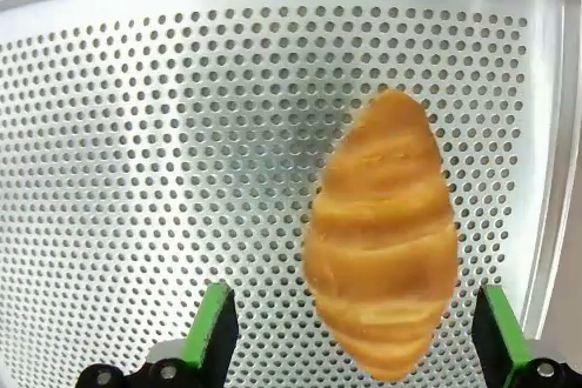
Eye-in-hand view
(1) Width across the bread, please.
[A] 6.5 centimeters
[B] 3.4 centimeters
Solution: A
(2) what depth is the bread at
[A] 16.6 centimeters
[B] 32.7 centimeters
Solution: A
